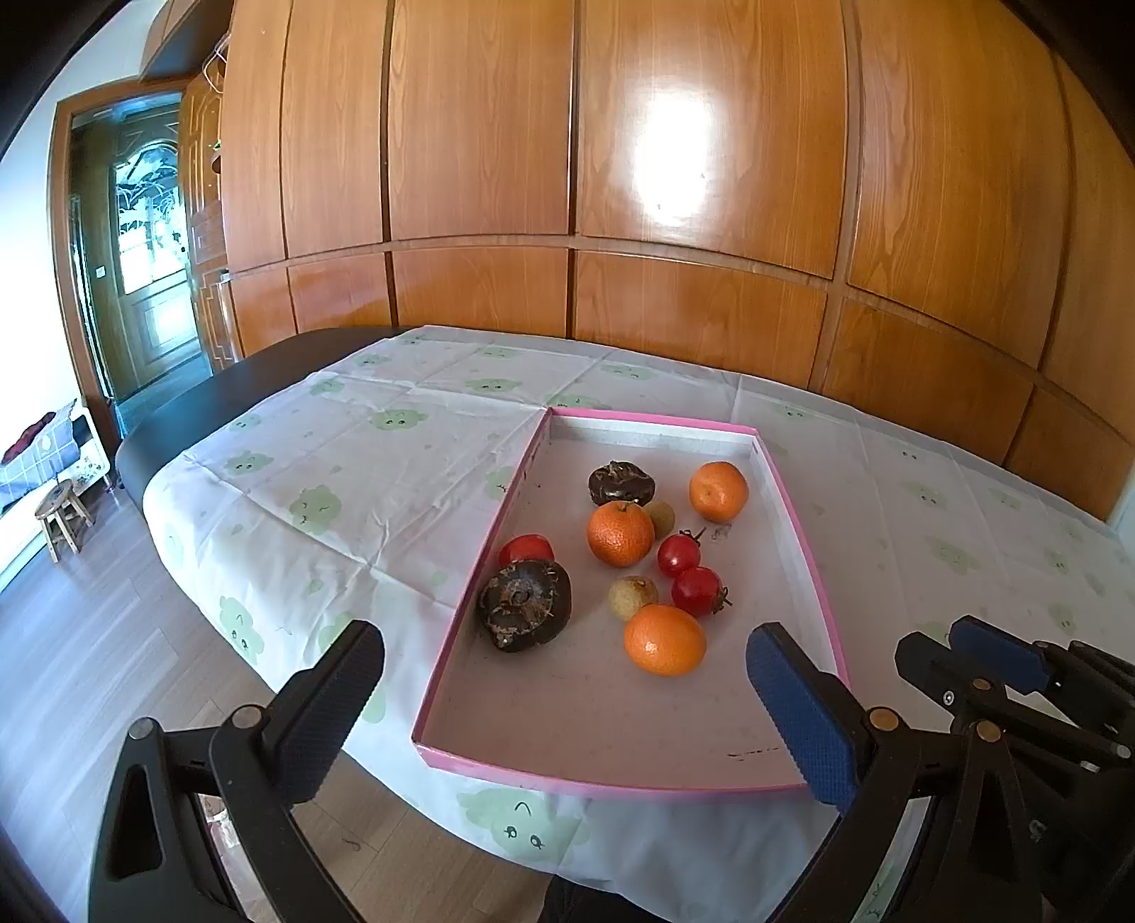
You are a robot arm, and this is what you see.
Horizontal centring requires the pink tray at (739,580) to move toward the left.
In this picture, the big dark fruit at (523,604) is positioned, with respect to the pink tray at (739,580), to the left.
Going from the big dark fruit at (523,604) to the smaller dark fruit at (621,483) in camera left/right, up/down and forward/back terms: 5.8 centimeters right, 6.0 centimeters up and 8.4 centimeters forward.
